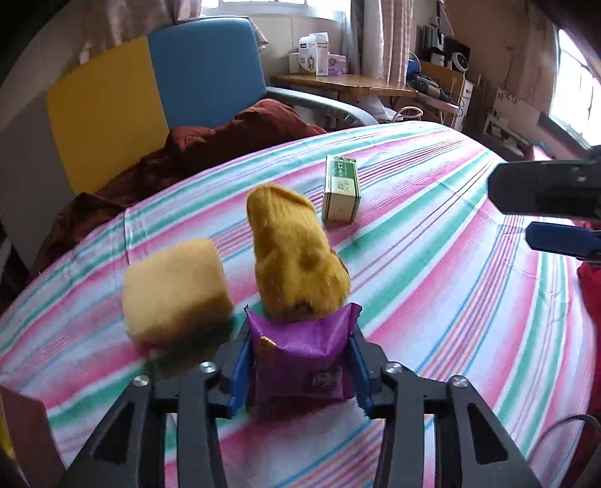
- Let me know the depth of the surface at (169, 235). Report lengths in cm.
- ~19.4 centimeters
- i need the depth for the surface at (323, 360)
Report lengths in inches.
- ~3.7 inches
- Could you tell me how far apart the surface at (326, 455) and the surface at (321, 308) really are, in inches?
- ~3.4 inches
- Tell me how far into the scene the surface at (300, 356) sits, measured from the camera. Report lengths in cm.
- ~9.4 centimeters
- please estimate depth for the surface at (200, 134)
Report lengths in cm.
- ~45.6 centimeters
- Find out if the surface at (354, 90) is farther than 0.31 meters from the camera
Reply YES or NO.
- YES
